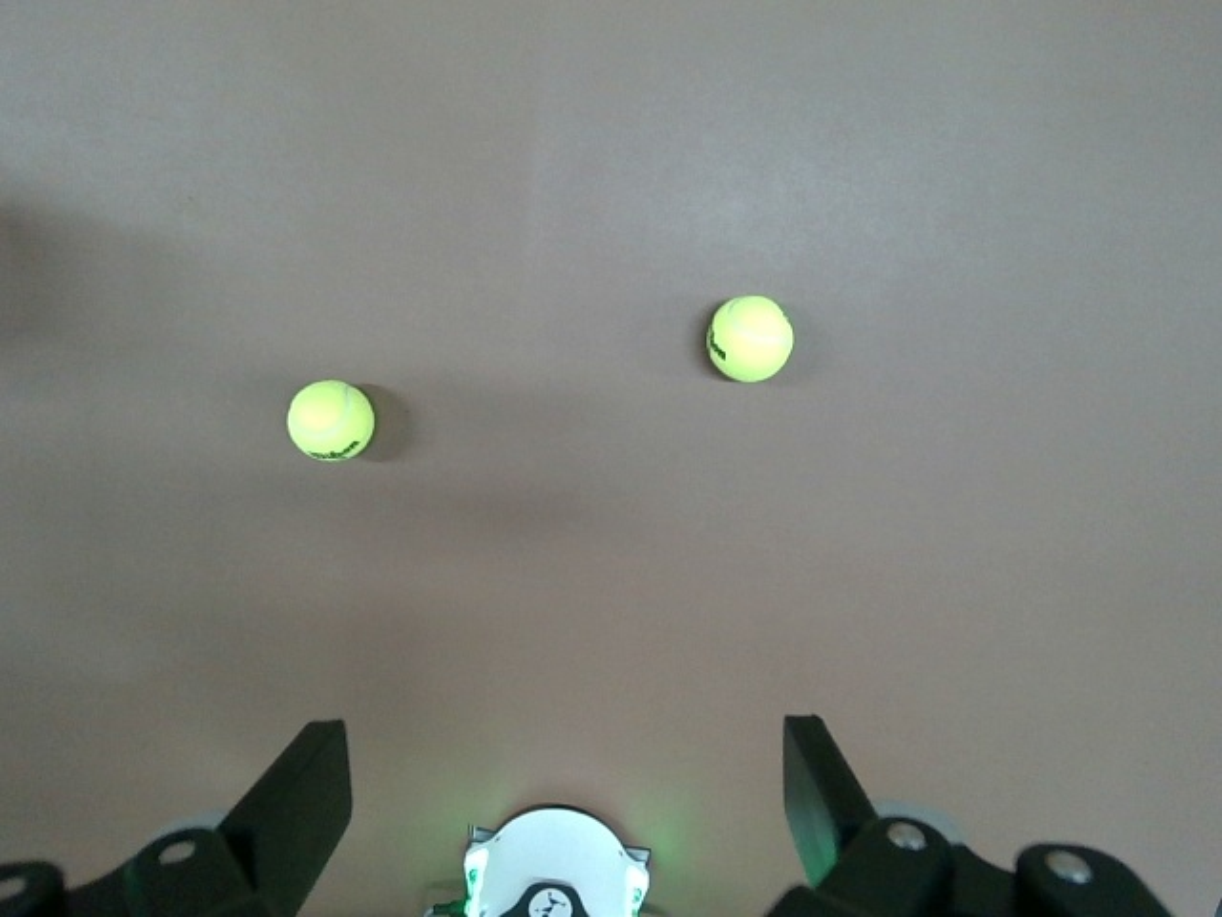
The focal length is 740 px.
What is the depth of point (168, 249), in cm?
62.3
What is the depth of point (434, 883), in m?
0.776
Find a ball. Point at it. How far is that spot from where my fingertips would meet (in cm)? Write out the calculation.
Where the fingertips would meet: pixel (567, 730), depth ≈ 16.4 cm
Ball: pixel (329, 411), depth ≈ 59.0 cm
Forward = object depth - fingertip depth = 59.0 - 16.4 = 42.6 cm
Right of the fingertips ≈ -21.8 cm
Down from the fingertips ≈ -10.0 cm
Distance = √(forward² + right² + down²) = √(42.6² + (-21.8)² + (-10.0)²) = 48.9 cm
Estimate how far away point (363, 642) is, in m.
0.709
